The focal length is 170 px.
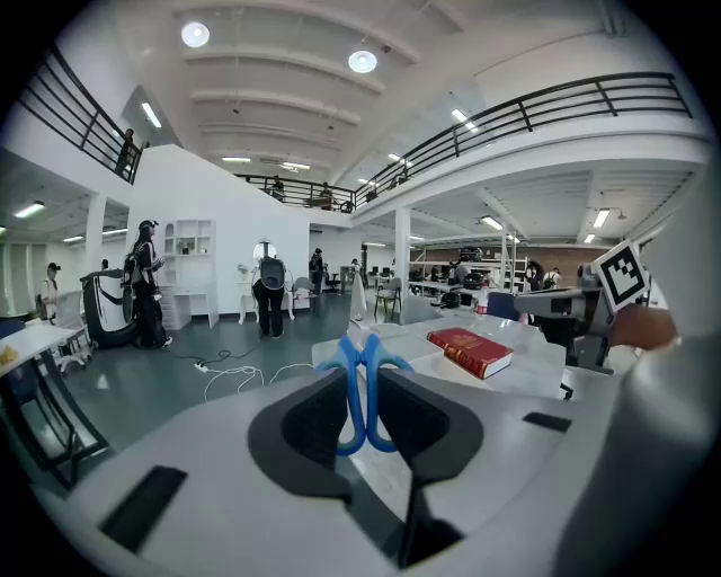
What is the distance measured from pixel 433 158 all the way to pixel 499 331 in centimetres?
377.5

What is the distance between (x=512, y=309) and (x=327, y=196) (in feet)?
18.518

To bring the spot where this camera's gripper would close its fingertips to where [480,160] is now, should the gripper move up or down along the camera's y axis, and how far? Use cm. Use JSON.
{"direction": "up", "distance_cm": 185.9}

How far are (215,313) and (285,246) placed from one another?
6.131 feet

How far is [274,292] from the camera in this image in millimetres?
2187

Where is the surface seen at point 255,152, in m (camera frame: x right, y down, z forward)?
(-4.107, -5.235, 4.932)

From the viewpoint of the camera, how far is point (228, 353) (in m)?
1.693

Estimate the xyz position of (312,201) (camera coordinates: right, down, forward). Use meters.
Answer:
(-1.564, -2.783, 5.020)

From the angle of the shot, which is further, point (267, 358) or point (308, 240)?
point (308, 240)

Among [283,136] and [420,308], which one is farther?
[283,136]

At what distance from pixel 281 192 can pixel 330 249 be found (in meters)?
2.497

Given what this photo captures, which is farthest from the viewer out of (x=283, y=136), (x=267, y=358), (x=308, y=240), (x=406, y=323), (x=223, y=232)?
(x=283, y=136)

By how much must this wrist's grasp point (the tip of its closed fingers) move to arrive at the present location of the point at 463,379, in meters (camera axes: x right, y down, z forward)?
(0.239, 0.169, 0.239)

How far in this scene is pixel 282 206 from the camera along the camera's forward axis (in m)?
3.087

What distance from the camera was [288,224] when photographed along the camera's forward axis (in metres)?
3.222

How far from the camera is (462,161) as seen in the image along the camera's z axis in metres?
2.005

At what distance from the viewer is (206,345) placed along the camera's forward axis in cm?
174.9

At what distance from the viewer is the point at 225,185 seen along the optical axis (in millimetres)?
2411

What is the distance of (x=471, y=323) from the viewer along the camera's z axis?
86.6 cm

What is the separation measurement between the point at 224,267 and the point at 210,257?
32.8cm

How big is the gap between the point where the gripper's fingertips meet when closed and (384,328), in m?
0.496

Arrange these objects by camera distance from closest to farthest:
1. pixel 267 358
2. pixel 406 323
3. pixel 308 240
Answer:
pixel 406 323 < pixel 267 358 < pixel 308 240

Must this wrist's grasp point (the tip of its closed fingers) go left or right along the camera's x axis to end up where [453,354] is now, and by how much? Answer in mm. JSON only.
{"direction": "right", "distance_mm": 298}

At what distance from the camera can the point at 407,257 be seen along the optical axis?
360.8 cm

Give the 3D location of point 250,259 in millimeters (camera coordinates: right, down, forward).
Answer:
(-2115, -537, 2909)

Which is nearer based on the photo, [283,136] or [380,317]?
[380,317]

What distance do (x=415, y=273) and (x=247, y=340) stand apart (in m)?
3.326
